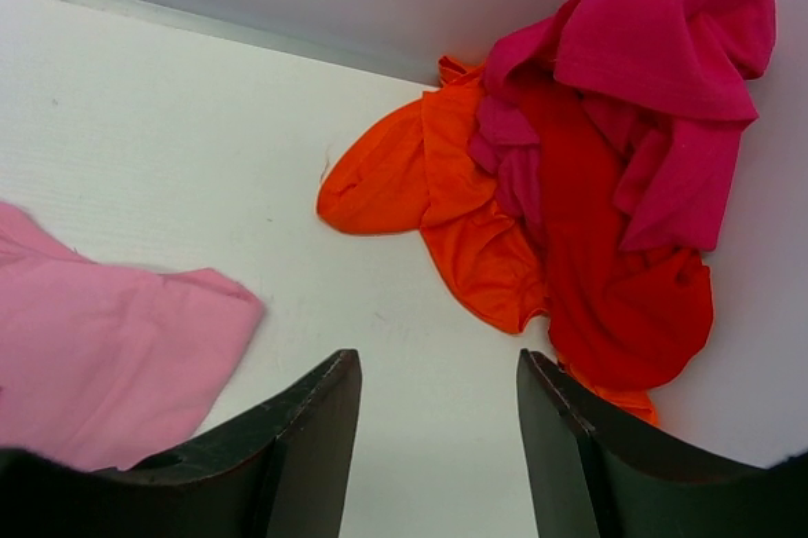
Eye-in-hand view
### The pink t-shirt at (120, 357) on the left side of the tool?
yes

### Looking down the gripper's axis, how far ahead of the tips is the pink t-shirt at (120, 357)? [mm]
~130 mm

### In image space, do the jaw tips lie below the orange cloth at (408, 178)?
yes

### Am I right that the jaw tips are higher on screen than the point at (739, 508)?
yes

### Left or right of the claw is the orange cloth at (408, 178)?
left

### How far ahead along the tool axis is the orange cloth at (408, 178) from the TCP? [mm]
~323 mm

